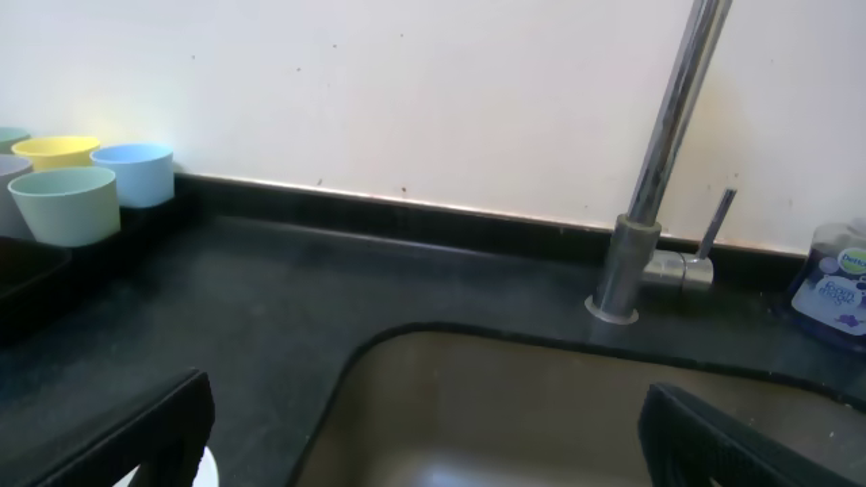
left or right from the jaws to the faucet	Right.
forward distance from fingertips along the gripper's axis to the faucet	26 cm.
